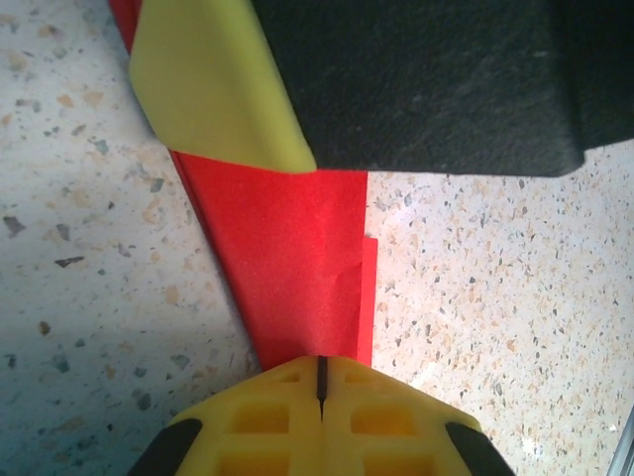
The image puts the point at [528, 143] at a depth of forty-four millimetres.
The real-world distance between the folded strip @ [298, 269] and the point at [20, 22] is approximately sixty-eight millimetres.
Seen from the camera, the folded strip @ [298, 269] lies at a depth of eighty-nine millimetres.
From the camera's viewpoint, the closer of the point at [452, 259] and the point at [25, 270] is the point at [25, 270].
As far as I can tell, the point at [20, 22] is sixty-five millimetres from the camera.
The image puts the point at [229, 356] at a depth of eighty-five millimetres.
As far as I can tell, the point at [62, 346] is sixty-eight millimetres from the camera.
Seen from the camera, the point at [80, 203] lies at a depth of seventy millimetres.
